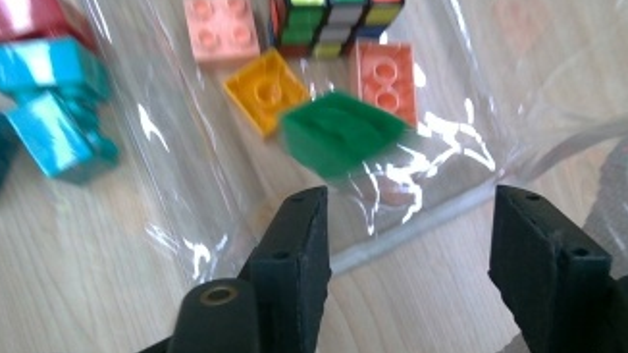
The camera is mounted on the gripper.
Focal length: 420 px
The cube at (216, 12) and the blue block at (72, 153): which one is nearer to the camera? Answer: blue block
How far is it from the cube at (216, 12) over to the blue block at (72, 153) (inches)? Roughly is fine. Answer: 4
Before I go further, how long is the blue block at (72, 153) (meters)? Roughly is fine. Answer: 0.04
